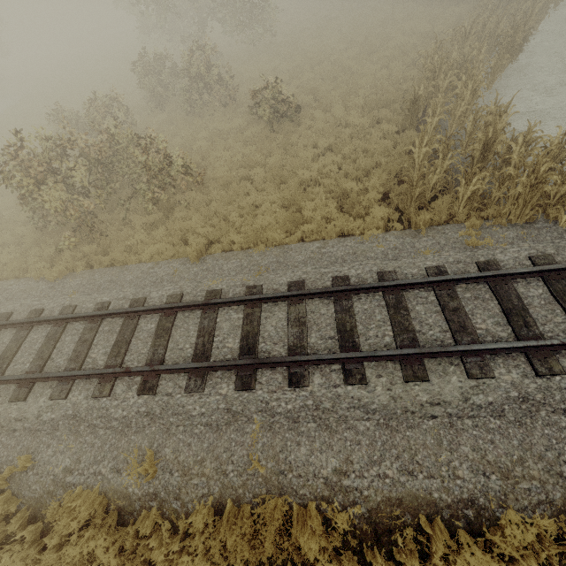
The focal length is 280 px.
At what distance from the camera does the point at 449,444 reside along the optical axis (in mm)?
4434

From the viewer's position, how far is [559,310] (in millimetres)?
5223

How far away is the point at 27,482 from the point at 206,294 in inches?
190

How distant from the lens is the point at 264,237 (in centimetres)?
838

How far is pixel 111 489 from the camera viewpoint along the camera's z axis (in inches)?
197

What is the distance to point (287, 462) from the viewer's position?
4.70 meters

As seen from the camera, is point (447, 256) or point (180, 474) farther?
point (447, 256)

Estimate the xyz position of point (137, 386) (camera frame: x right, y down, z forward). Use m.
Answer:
(-3.02, 2.16, 5.88)

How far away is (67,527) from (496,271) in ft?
29.9

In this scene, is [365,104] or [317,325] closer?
[317,325]

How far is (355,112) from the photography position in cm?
1184

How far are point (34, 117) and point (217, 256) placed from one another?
25.4 m

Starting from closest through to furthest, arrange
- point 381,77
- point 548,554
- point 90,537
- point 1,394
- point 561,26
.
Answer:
point 548,554 < point 90,537 < point 1,394 < point 381,77 < point 561,26

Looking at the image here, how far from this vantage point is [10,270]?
9.62 metres

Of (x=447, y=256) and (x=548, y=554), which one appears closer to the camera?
(x=548, y=554)

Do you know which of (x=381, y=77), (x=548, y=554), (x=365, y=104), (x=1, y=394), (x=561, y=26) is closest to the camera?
(x=548, y=554)

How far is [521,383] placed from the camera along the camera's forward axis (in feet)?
15.2

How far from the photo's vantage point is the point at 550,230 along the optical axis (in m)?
6.52

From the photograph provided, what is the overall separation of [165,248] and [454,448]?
8.81m

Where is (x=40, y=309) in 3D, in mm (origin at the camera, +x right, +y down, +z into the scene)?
(-6705, 721, 7816)

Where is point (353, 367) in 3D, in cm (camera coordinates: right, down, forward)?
(130, 156, 523)

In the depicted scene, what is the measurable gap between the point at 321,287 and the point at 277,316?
122 cm
